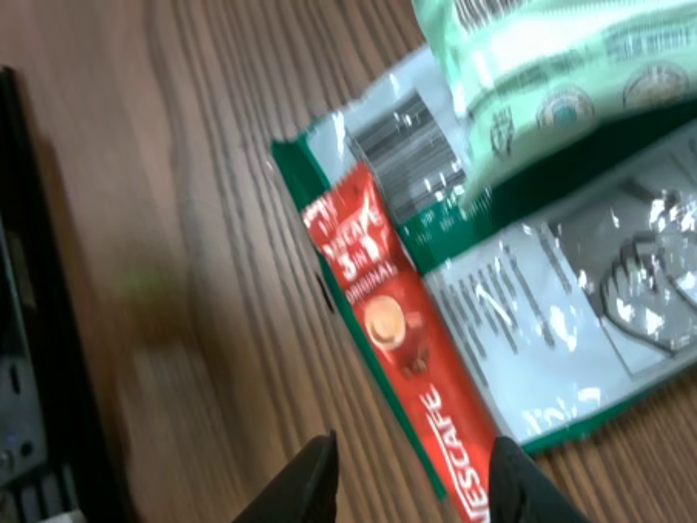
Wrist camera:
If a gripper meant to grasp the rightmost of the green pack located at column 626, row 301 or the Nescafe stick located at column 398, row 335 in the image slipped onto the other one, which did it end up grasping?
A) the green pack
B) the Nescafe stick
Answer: B
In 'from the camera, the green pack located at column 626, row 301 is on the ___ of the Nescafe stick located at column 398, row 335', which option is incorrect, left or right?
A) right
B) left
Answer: B
